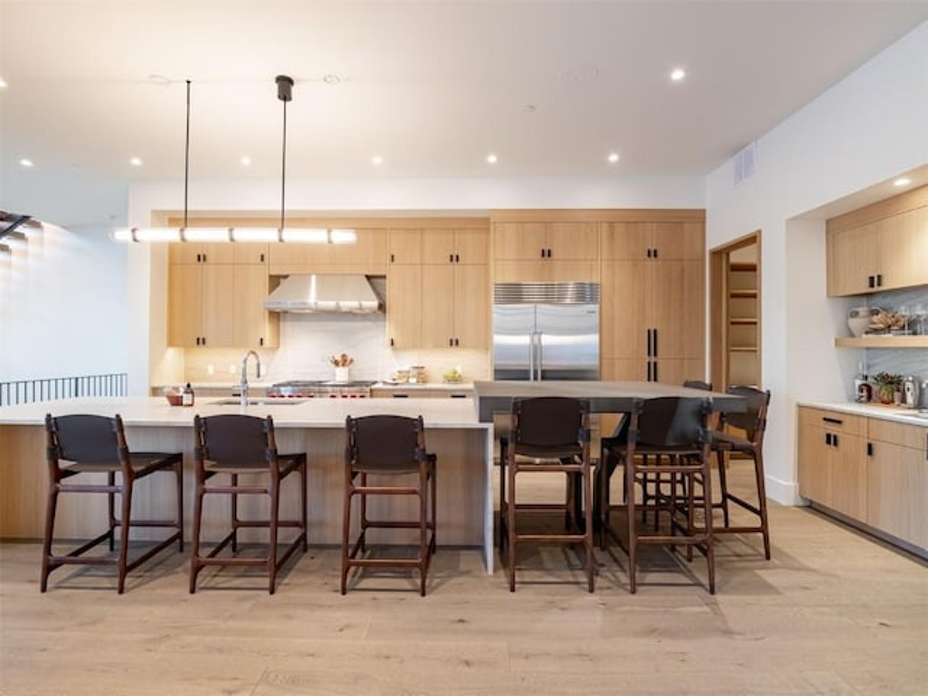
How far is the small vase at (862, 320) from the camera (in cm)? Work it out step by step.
Edges: (848, 311), (878, 311)
True size ~ 23.4 cm
Size in the image = 878 - 848 = 30 px
Focal length ~ 480 px
Depth = focal length * true size / size in the image = 480 * 23.4 / 30 = 374.4 cm
